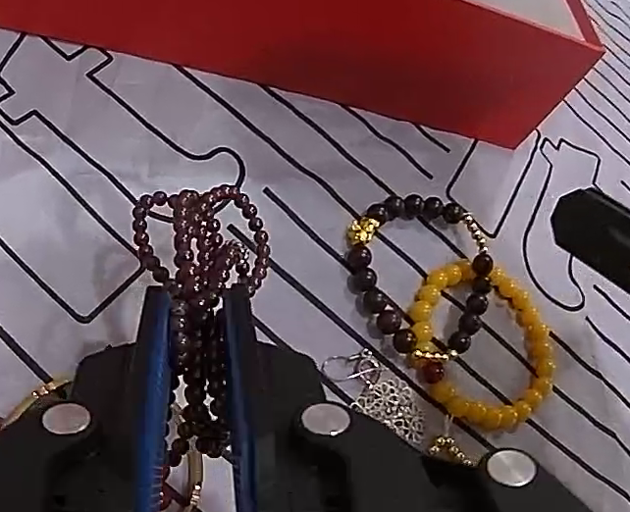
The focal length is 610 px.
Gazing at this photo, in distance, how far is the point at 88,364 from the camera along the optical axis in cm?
9.5

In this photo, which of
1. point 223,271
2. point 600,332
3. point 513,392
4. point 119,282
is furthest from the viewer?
point 600,332

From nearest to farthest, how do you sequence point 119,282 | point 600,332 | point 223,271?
point 223,271 < point 119,282 < point 600,332

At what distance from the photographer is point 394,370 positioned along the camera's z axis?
0.639 feet

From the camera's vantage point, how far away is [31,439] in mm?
73

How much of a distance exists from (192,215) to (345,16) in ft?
0.309

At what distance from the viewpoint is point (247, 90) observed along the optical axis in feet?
0.708

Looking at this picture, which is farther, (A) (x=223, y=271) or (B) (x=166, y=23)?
(B) (x=166, y=23)

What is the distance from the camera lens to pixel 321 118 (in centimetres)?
22.5

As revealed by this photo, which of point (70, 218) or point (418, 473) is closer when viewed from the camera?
point (418, 473)

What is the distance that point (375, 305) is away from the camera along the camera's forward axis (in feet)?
0.655

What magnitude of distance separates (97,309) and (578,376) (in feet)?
0.597

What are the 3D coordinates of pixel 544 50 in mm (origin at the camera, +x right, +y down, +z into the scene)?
(88, -71, 205)

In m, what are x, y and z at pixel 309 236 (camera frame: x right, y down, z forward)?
(-0.002, -0.006, 0.201)

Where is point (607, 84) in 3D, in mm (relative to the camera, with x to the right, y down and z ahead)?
(183, -93, 328)

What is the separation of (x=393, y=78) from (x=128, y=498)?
183 mm

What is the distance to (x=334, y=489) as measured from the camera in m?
0.077

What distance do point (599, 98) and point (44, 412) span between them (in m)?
0.332

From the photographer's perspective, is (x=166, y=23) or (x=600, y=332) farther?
(x=600, y=332)

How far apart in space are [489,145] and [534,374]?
10.0 cm

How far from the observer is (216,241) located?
13.6 cm

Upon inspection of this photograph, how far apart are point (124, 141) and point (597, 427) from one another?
210 millimetres

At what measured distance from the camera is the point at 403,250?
0.703 ft
